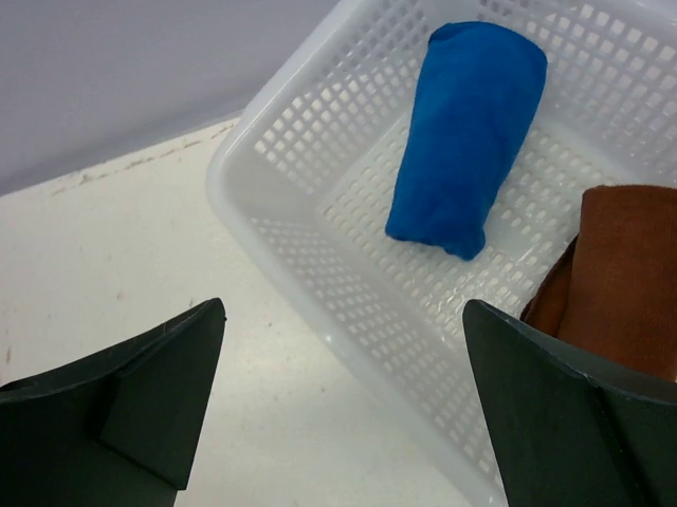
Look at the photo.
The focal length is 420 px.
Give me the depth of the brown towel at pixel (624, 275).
approximately 235mm
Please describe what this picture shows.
The picture shows a blue rolled cloth and a brown folded cloth inside a white perforated plastic basket on a pale surface, with two dark gripper fingers in the foreground.
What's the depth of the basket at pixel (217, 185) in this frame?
approximately 289mm
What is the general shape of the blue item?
The blue item is roughly cylindrical.
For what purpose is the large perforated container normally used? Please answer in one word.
Storage
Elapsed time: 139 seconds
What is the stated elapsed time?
The stated elapsed time is 139 seconds.
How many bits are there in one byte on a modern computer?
There are eight bits in one byte.
